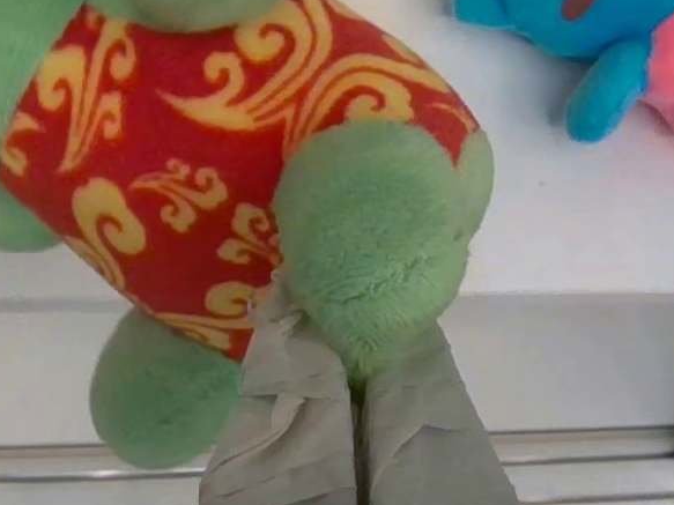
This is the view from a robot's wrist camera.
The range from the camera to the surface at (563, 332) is 86.5 cm.
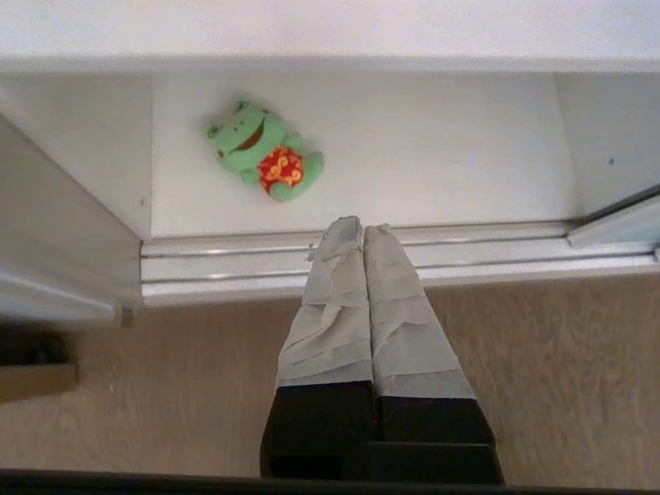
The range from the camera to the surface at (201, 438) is 73.7 cm.
